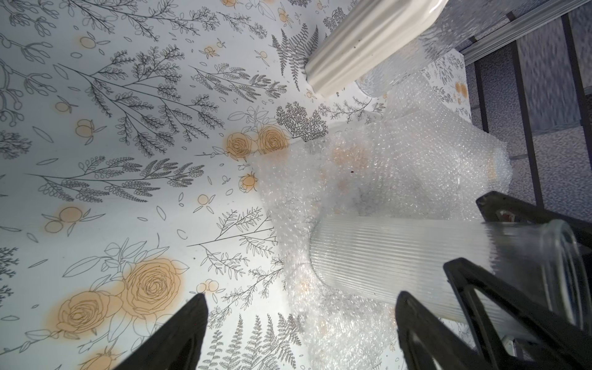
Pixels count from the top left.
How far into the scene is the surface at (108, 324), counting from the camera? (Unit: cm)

About 15.6cm.

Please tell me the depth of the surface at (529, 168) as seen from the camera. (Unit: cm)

About 55.7cm.

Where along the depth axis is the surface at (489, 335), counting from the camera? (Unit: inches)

About 4.0in.

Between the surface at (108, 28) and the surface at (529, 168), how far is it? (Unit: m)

About 0.873m.

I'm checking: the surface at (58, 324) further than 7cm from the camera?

Yes.

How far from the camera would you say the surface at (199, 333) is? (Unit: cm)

About 8.9cm.

